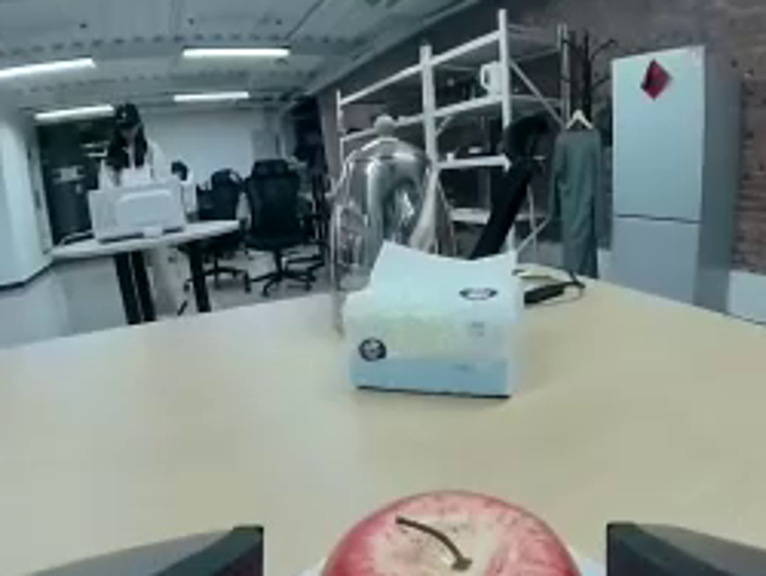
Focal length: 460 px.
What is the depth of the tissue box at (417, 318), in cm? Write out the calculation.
Real size ≈ 13.7 cm
Edges: (343, 313), (520, 327)
Apparent size = √((520 − 343)² + (327 − 313)²) = 178 px
Distance from the camera = focal length × real size / apparent size = 460 × 13.7 / 178 = 35.4 cm
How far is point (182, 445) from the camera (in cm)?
29.7
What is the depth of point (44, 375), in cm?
41.8
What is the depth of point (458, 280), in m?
0.370
